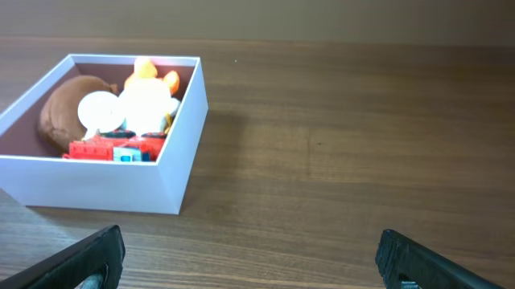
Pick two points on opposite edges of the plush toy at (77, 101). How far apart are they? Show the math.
Actual size: about 9.7 cm
Edge pixels: (48, 140), (96, 77)
Size in pixels = sqrt((96 - 48)^2 + (140 - 77)^2) = 79 px
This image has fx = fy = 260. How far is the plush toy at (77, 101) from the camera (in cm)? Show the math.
Depth = focal length * actual size / size in pixels = 260 * 9.7 / 79 = 31.9 cm
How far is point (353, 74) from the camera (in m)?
0.503
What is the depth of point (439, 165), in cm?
34.8
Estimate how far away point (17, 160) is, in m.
0.234
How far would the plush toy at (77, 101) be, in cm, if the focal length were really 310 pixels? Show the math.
Depth = focal length * actual size / size in pixels = 310 * 9.7 / 79 = 38.1 cm
